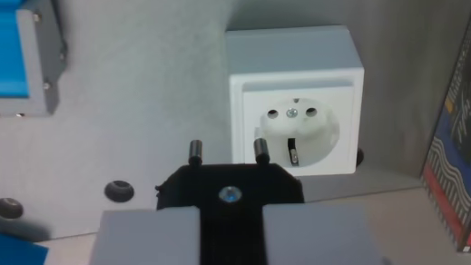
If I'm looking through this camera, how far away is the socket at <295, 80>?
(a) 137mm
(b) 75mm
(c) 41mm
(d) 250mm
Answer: d
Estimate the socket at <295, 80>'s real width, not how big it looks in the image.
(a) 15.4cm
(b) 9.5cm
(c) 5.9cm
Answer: c
